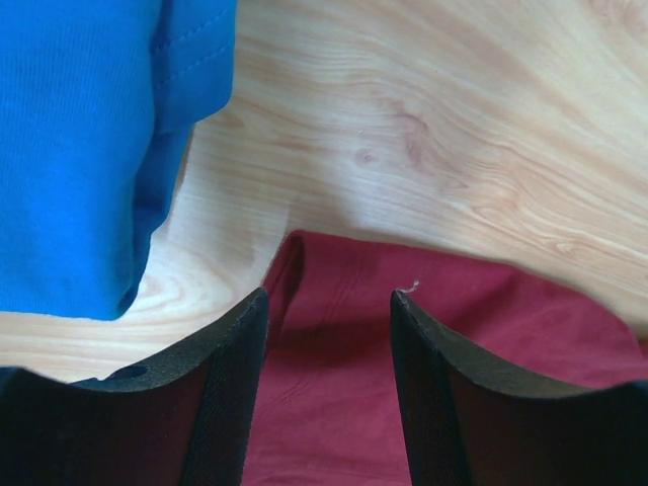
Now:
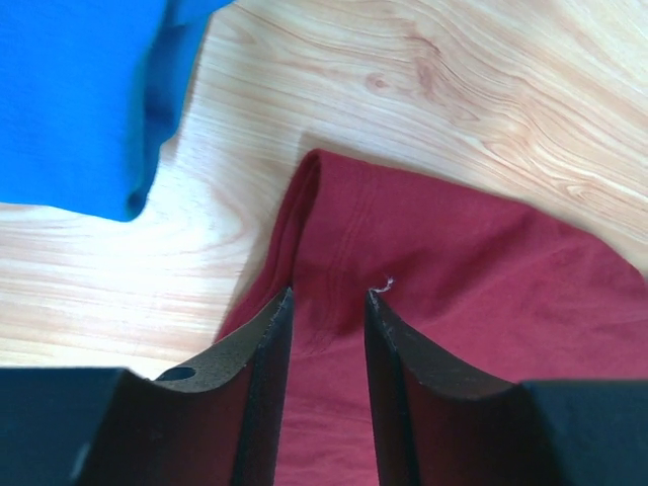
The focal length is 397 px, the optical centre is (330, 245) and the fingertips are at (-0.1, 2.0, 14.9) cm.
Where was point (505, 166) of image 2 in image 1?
[495, 228]
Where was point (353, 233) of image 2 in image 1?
[338, 304]
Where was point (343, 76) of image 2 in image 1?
[331, 153]
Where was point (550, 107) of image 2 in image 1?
[537, 173]
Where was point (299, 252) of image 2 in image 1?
[284, 323]
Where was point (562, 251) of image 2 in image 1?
[550, 312]
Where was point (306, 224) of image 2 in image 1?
[291, 301]
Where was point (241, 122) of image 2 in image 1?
[230, 198]
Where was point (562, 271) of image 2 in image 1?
[551, 330]
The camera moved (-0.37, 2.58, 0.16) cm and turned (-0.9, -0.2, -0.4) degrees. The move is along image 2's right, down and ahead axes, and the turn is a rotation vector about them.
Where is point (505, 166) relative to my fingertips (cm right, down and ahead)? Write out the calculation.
Match in image 1: (495, 228)
Lens distortion: small
Without the rotation = (495, 228) rotated by (0.9, 0.2, 0.4) degrees = (497, 223)
Parallax in y = 223 - 166 = 57 px
Pixels from centre = 223 - 245 = -22 px
Depth = (focal length · move down - pixels from centre · move ahead) / parallax = (397 · 2.58 - (-22) · 0.16) / 57 = (1024.26 - (-3.52)) / 57 = 1027.78 / 57 = 18.0 cm
Right of the camera = (x - centre x) · depth / focal length = (505 - 330) · 18.0 / 397 = 7.9 cm
Down from the camera = (y - centre y) · depth / focal length = (166 - 245) · 18.0 / 397 = -3.6 cm
From the fingertips = (right, down, depth) - fingertips = (7.9, -3.6, 18.0) - (-0.1, 2.0, 14.9) = (8.0, -5.6, 3.1) cm
Is that point where the fingertips would close? no
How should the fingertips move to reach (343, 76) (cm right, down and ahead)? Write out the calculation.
Match in image 1: (331, 153)
Lens distortion: small
Without the rotation = (331, 153) rotated by (0.9, 0.2, 0.4) degrees = (333, 146)
Parallax in y = 146 - 76 = 70 px
Pixels from centre = 146 - 245 = -99 px
Depth = (focal length · move down - pixels from centre · move ahead) / parallax = (397 · 2.58 - (-99) · 0.16) / 70 = (1024.26 - (-15.84)) / 70 = 1040.1 / 70 = 14.9 cm
Right of the camera = (x - centre x) · depth / focal length = (343 - 330) · 14.9 / 397 = 0.5 cm
Down from the camera = (y - centre y) · depth / focal length = (76 - 245) · 14.9 / 397 = -6.3 cm
From the fingertips = (right, down, depth) - fingertips = (0.5, -6.3, 14.9) - (-0.1, 2.0, 14.9) = (0.6, -8.3, 0.0) cm
Is that point where the fingertips would close? no
